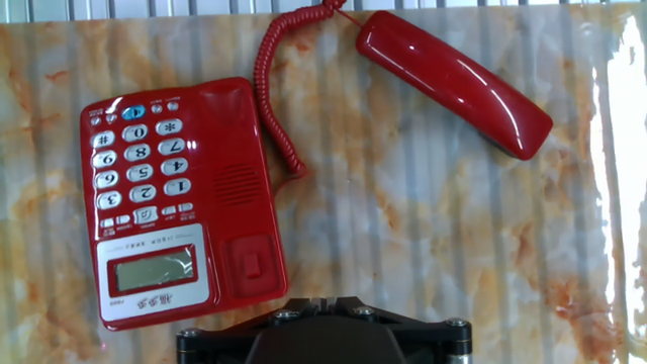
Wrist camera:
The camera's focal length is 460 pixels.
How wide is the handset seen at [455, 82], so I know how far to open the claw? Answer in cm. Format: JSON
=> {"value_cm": 4.6}
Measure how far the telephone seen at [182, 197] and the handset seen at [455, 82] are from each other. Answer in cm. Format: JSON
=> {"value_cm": 26.0}
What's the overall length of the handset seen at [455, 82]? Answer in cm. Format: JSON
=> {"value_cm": 19.3}
